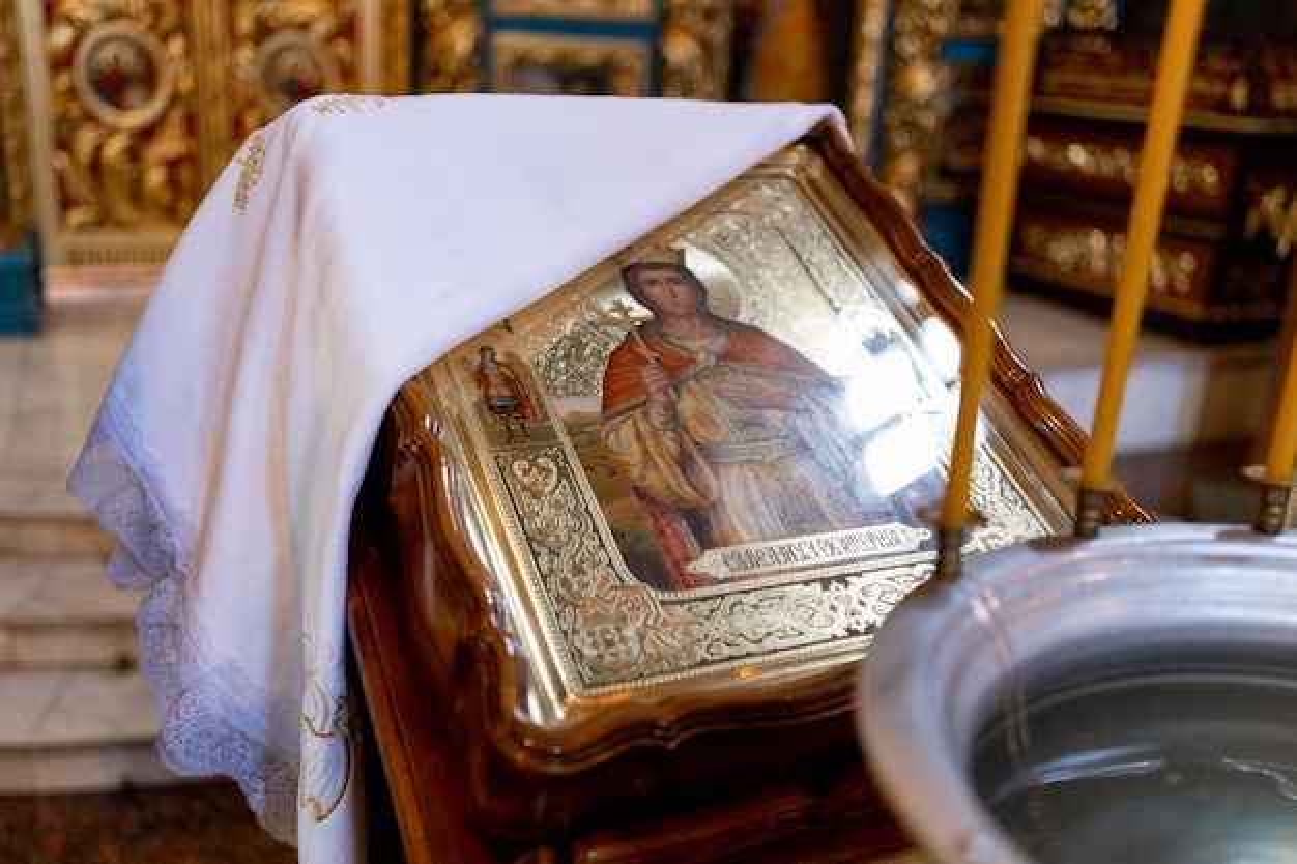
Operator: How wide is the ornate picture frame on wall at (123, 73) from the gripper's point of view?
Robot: around 0.19 m
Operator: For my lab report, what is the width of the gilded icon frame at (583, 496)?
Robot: around 0.31 m
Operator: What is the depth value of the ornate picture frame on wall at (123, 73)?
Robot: around 3.02 m
